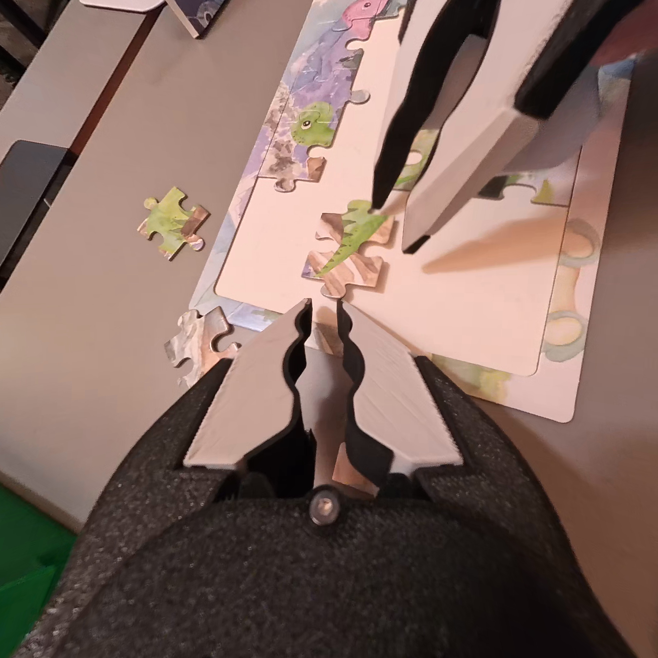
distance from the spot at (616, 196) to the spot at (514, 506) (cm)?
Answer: Close to 16.5 centimetres.
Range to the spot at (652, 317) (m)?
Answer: Close to 0.120 metres.
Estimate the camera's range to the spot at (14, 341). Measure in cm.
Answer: The depth is 22.3 centimetres.
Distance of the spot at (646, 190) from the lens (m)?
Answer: Somewhere near 0.132 metres.
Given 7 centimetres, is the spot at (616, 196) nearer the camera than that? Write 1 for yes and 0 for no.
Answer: 0
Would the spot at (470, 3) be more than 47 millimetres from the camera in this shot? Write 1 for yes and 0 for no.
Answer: 1
